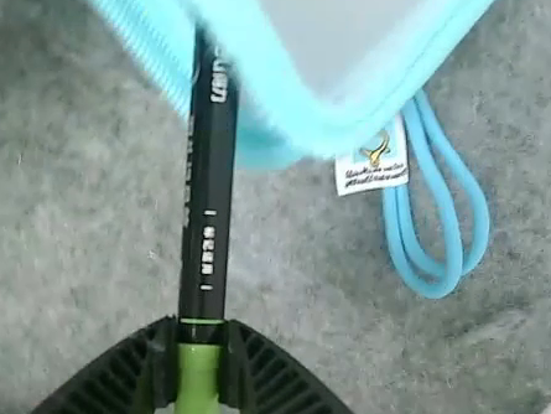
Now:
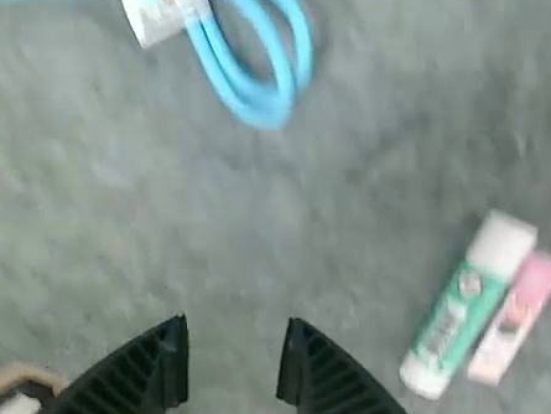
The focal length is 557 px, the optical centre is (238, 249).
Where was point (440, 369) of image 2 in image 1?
out of view
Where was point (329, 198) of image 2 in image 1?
[423, 346]
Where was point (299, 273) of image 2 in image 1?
[374, 406]
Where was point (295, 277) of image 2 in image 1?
[370, 409]
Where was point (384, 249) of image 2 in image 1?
[455, 405]
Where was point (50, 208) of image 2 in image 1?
[172, 284]
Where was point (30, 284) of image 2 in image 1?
hidden
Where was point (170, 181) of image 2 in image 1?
[290, 291]
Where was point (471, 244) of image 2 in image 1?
out of view
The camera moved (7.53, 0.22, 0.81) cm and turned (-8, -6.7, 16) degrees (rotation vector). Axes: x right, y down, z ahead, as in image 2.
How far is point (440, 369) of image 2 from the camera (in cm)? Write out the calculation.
Same point in image 1: out of view, so can't triangulate
Depth by eye ~ 23.4 cm
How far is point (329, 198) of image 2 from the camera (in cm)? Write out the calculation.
Same point in image 1: (423, 346)
Lens distortion: small
Corrected for the turn = (423, 346) rotated by (8, 6.7, -16) degrees = (506, 205)
Parallax in x = 506 - 329 = 177 px
Pixels from centre = 506 - 238 = 268 px
Depth = (focal length * move right - pixels from centre * move ahead) / parallax = (557 * 7.53 - 268 * 0.81) / 177 = (4194.21 - 217.08) / 177 = 3977.13 / 177 = 22.5 cm
